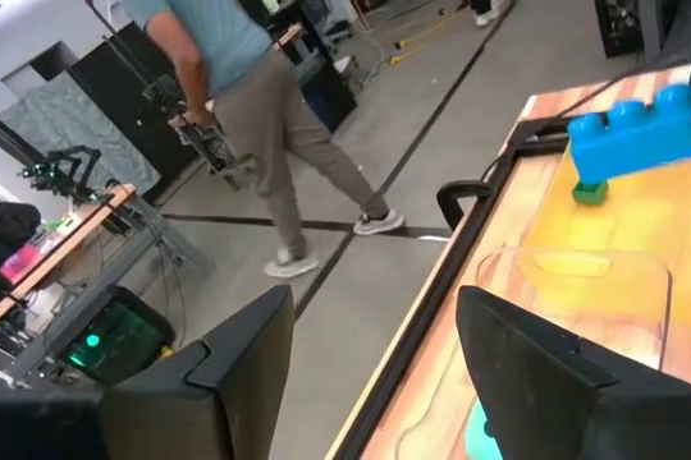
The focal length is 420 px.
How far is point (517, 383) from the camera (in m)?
0.077
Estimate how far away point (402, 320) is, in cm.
173.9
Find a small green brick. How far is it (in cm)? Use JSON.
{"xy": [587, 193], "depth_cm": 54.7}
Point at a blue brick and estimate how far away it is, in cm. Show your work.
Pixel: (650, 138)
Edges: (653, 106), (668, 162)
Apparent size = √((668 − 653)² + (162 − 106)²) = 58 px
True size ≈ 5.0 cm
Distance = focal length × true size / apparent size = 420 × 5.0 / 58 = 36.2 cm
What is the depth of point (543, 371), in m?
0.069
